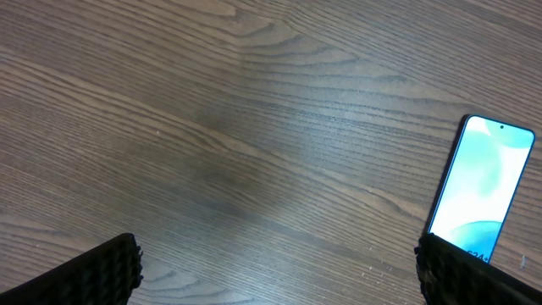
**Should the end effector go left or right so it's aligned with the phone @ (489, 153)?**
Right.

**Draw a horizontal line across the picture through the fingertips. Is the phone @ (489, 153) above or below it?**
Above.

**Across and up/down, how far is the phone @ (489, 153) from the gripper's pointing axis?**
8.9 in to the right, 2.1 in down.

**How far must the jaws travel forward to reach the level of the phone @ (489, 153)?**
7.2 in.

